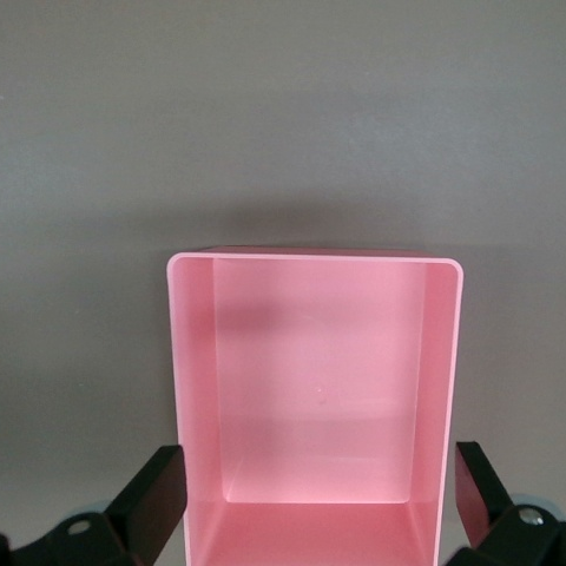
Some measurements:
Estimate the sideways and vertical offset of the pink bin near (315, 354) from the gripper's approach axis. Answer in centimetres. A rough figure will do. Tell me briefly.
You'd move 2 cm to the left and 5 cm down.
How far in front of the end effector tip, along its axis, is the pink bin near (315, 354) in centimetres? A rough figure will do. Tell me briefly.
That'd be 32 cm.
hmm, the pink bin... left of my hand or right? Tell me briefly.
Pretty sure it's left.
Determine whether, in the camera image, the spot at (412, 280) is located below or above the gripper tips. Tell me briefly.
The spot at (412, 280) appears above the gripper tips in the camera image.
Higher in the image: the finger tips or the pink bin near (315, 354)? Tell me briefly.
The pink bin near (315, 354) is higher in the image.
